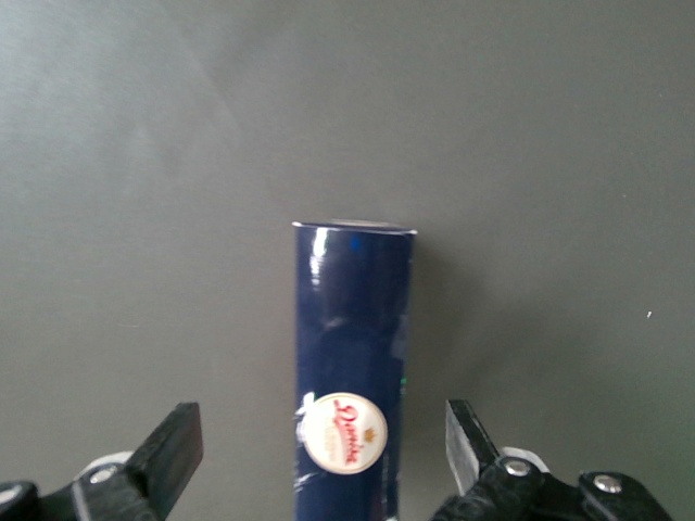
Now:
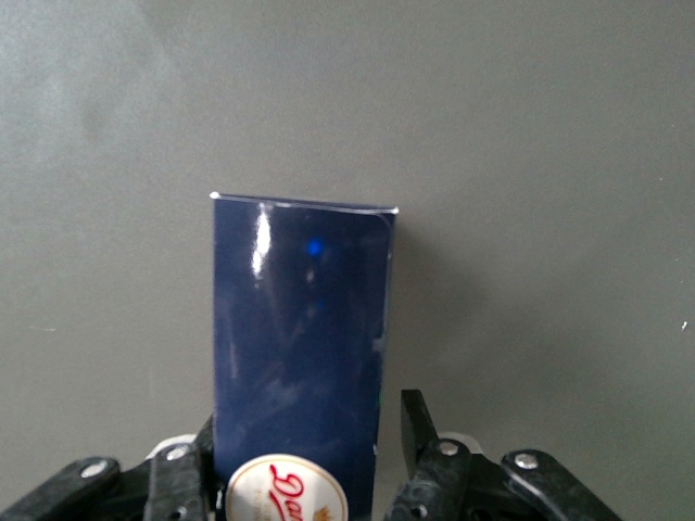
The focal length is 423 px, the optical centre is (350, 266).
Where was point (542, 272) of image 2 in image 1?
[530, 273]
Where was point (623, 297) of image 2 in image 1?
[598, 292]
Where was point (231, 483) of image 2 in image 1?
[307, 415]
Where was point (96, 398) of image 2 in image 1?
[169, 382]
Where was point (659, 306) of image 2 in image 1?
[628, 299]
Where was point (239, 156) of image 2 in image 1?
[284, 185]
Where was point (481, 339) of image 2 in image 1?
[482, 328]
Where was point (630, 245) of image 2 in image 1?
[602, 250]
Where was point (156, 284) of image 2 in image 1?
[219, 288]
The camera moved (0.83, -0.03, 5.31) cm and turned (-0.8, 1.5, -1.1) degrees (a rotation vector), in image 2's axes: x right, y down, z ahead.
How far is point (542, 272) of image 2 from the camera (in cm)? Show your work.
Same point in image 1: (530, 273)
Lens distortion: small
Corrected for the turn = (530, 273) rotated by (0.8, -1.5, 1.1) degrees = (517, 270)
Shift in x = 517 − 542 = -25 px
Pixels from centre = 517 − 350 = 167 px
Depth = (focal length × move right − pixels from centre × move ahead) ÷ shift = (423 × 0.83 − 167 × 5.31) ÷ (-25) = (351.09 − 886.77) ÷ (-25) = -535.68 ÷ (-25) = 21.4 cm
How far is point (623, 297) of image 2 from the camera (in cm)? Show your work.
Same point in image 1: (598, 292)
Lens distortion: small
Corrected for the turn = (598, 292) rotated by (0.8, -1.5, 1.1) degrees = (583, 290)
Shift in x = 583 − 623 = -40 px
Pixels from centre = 583 − 350 = 233 px
Depth = (focal length × move right − pixels from centre × move ahead) ÷ shift = (423 × 0.83 − 233 × 5.31) ÷ (-40) = (351.09 − 1237.23) ÷ (-40) = -886.14 ÷ (-40) = 22.2 cm
